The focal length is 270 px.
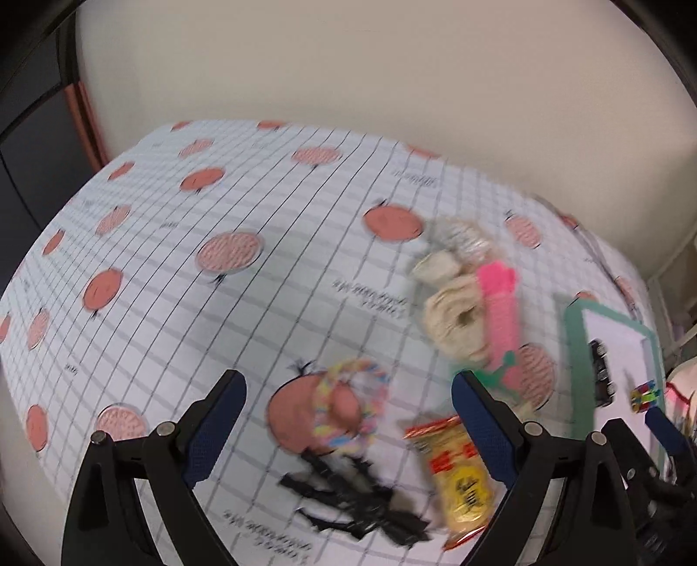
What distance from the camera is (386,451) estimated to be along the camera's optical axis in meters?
0.17

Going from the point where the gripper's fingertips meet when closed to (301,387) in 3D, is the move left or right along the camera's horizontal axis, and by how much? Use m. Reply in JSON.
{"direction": "left", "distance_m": 0.038}

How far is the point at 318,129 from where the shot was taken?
1.384 ft

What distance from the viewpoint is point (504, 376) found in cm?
18.4

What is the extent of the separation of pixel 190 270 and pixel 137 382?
13.3 centimetres

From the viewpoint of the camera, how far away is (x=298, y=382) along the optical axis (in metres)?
0.20

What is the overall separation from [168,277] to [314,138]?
1.089ft

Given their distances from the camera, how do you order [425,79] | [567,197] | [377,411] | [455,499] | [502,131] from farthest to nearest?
[567,197] > [502,131] > [425,79] > [377,411] > [455,499]

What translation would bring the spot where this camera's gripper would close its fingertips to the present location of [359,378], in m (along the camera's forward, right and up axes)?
(0.075, 0.007, -0.031)

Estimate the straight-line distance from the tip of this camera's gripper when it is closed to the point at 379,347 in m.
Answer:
0.09

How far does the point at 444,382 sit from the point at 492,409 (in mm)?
134

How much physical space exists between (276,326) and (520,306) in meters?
0.26

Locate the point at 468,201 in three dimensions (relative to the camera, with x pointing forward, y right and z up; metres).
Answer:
(0.347, 0.172, 0.138)

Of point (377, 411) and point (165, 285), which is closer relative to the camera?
point (377, 411)

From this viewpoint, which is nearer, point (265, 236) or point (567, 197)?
point (265, 236)

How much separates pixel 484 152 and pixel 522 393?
38.5cm

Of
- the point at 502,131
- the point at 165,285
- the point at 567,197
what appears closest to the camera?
the point at 165,285

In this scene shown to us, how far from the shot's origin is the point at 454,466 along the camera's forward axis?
0.15m

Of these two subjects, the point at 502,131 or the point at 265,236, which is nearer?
the point at 265,236

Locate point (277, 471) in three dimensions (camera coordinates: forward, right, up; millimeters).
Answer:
(160, -54, -129)

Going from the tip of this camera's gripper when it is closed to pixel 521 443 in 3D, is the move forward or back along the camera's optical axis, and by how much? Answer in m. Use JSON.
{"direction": "back", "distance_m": 0.070}

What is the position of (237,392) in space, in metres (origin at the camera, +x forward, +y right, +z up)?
(0.094, -0.045, -0.038)

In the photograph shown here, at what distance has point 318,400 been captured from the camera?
0.632 feet

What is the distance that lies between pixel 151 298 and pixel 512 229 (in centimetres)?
46.8

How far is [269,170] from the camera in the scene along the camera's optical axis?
1.158ft

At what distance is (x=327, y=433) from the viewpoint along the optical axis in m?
0.18

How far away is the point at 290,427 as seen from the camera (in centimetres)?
18.0
